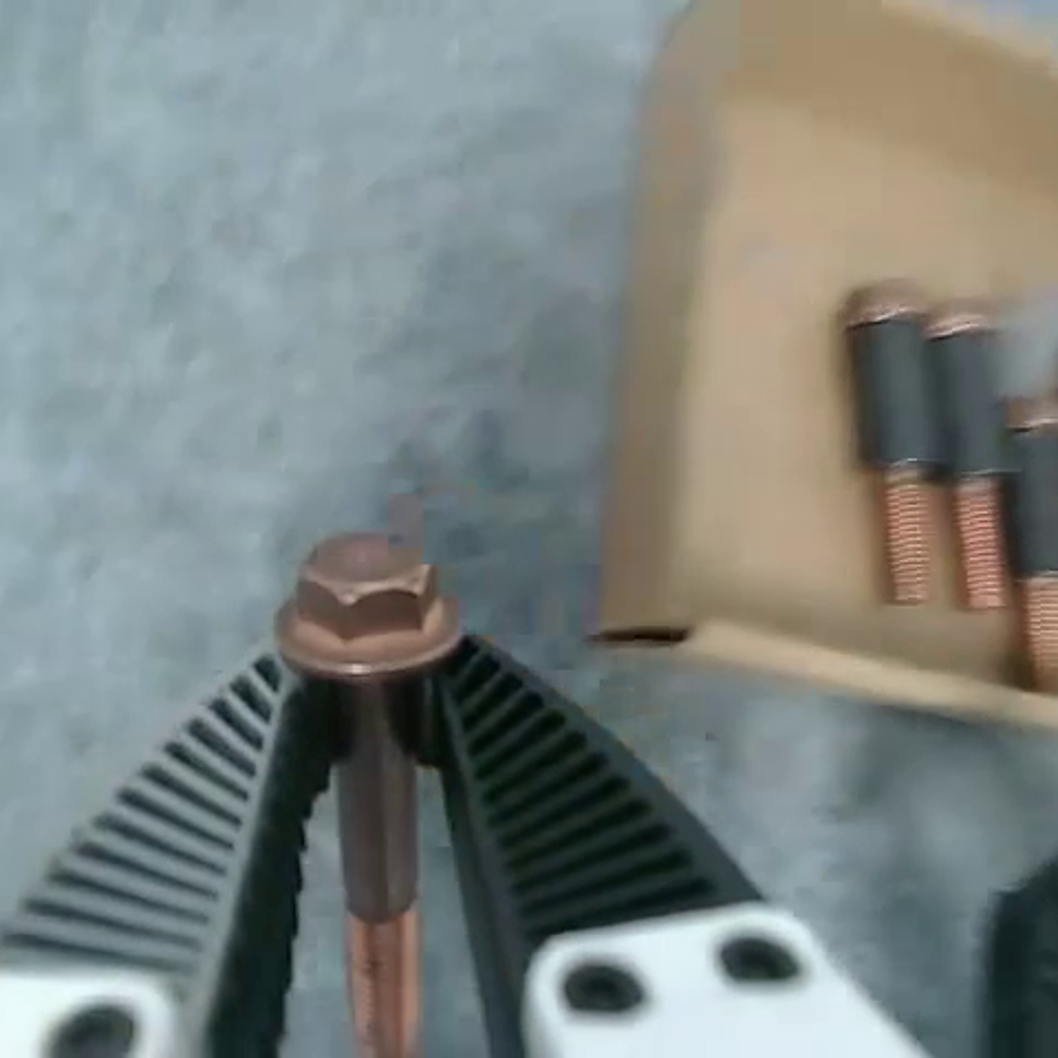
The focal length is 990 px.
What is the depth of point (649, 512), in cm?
20.0
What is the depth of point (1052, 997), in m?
0.139
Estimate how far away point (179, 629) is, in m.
0.191
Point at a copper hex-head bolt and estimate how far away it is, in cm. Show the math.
Position in the image: (895, 430)
Edge pixels: (880, 283), (913, 601)
Apparent span = sqrt((913 - 880)^2 + (601 - 283)^2) = 320 px
Real span ≈ 7.8 cm
Distance = focal length * real span / apparent span = 990 * 7.8 / 320 = 24.1 cm
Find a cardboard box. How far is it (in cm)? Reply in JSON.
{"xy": [838, 144], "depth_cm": 25.3}
